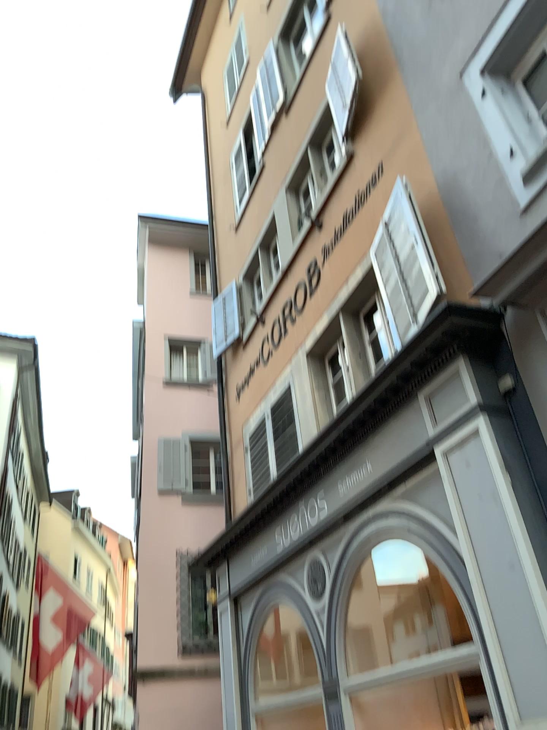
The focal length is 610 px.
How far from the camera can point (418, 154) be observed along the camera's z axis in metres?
4.83

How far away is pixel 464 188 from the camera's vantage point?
4.39m

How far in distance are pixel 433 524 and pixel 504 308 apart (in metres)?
1.55

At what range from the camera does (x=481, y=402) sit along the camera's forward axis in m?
3.82

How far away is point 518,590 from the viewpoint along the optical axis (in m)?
3.30

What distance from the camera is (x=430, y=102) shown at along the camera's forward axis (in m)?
4.79

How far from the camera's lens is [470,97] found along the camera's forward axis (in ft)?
14.5

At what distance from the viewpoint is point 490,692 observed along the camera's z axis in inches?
134

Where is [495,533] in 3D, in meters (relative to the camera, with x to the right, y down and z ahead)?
(1.28, 1.00, 3.46)

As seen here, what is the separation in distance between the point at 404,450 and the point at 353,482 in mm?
685

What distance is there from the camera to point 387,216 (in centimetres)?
473

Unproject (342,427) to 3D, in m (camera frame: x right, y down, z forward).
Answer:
(0.56, 0.56, 4.87)

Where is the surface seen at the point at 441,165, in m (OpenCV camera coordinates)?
(1.29, -1.46, 4.61)

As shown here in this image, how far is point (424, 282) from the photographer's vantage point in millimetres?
4500
